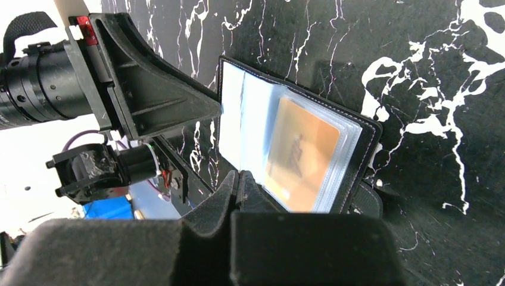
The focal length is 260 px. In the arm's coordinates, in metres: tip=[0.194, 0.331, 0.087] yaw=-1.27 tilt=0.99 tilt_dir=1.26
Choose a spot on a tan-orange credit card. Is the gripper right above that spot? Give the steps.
Tan-orange credit card: at (305, 137)
Where the gripper would land: (305, 151)
Error right in the picture ≈ -0.001 m
Error up in the picture ≈ 0.010 m
Picture right, in the arm's axes = (cos(yaw), sin(yaw)) = (cos(-1.27), sin(-1.27)) = (0.296, -0.955)
Picture up, in the arm's axes = (-sin(yaw), cos(yaw)) = (0.955, 0.296)
Move = error right × picture right + error up × picture up = -0.001 × (0.296, -0.955) + 0.010 × (0.955, 0.296) = (0.009, 0.004) m
Target = tip + move = (0.194, 0.331) + (0.009, 0.004) = (0.203, 0.335) m
Length of the move = √(0.009² + 0.004²) = 0.010 m
Lined up (within 0.02 m)? 0.010 < 0.02, so yes
